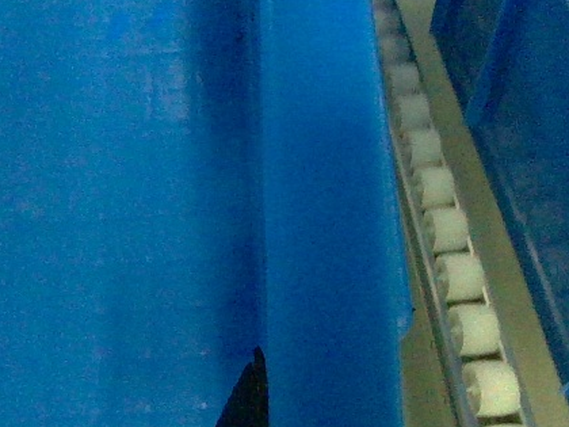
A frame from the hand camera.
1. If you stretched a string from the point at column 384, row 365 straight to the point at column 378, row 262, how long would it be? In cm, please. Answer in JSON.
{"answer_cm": 1.2}
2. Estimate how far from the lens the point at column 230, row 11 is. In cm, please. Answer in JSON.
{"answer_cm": 29.7}
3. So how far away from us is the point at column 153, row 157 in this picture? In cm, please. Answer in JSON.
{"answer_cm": 25.1}
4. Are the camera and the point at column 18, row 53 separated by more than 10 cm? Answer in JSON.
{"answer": true}
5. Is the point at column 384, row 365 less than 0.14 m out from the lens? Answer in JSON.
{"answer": true}
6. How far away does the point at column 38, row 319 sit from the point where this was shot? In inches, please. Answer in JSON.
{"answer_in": 8.7}
